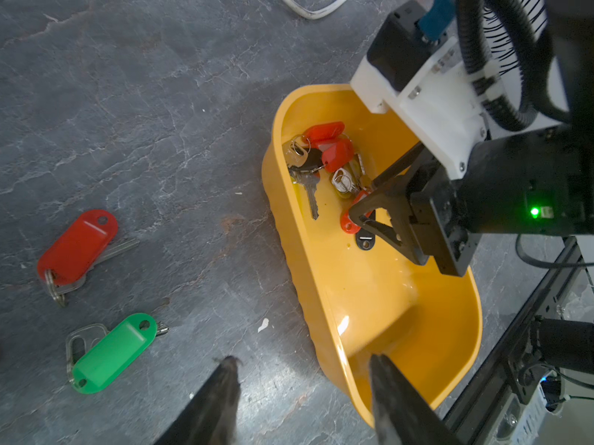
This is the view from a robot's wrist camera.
Q1. Is the green-tagged key @ column 107, row 359 wider than a width of 10 millimetres?
A1. Yes.

Q2. If someone slid the red-tagged key @ column 68, row 258 over to the green-tagged key @ column 107, row 359, would it travel up or down in the frame?
A2. Down.

Q3. If we moved the red-tagged key @ column 68, row 258 instead of the camera, which way sideways would it need to go to be horizontally centred in the photo?
A3. Right.

Q4. Does the green-tagged key @ column 107, row 359 need moving right or left to be centred horizontally in the frame?
A4. Right.

